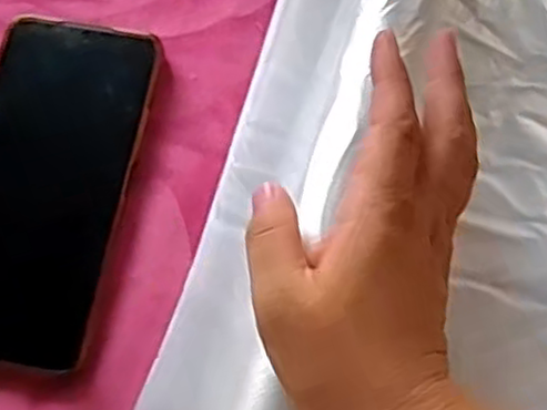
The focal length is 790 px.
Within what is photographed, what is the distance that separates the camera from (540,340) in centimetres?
33.5

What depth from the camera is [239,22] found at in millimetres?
386

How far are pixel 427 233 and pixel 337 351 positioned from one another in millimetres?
54

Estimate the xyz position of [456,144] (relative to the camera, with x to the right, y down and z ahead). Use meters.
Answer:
(0.068, -0.023, 0.292)

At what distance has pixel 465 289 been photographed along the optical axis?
343mm

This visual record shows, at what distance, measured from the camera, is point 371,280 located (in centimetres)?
26.3

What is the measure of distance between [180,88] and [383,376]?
0.180m

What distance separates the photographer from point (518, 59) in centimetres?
36.6

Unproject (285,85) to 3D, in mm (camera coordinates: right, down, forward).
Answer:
(6, -55, 366)

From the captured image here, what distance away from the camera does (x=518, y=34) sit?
36.9 cm

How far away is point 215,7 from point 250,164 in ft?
0.285

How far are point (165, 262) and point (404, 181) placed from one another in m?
0.129

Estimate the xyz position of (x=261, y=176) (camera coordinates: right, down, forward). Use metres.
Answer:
(-0.005, -0.013, 0.357)

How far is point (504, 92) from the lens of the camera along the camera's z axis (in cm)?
36.4

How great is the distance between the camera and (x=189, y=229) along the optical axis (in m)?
0.360

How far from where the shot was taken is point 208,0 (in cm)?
39.1

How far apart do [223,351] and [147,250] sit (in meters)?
0.057
